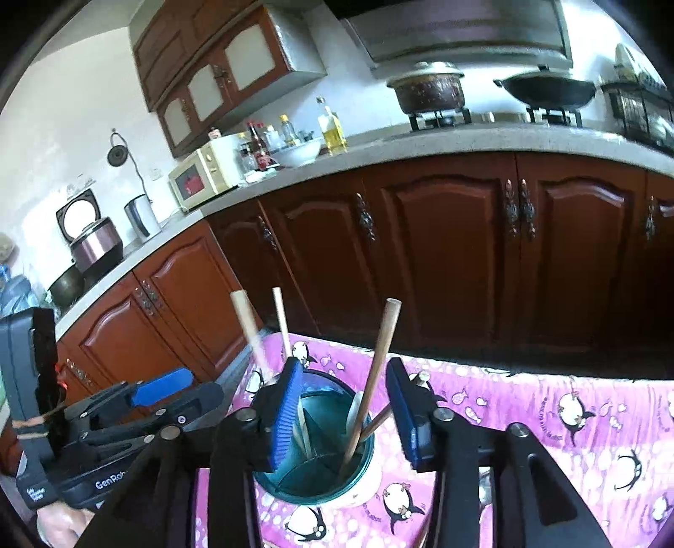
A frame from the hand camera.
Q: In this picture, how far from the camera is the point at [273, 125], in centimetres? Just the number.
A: 100.5
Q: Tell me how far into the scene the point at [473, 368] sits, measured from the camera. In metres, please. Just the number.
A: 0.273
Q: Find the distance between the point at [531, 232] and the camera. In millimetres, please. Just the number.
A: 496
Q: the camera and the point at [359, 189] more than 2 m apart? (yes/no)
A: no
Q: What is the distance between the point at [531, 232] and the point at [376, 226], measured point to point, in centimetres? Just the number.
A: 42.7
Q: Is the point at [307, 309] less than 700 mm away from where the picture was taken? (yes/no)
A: no
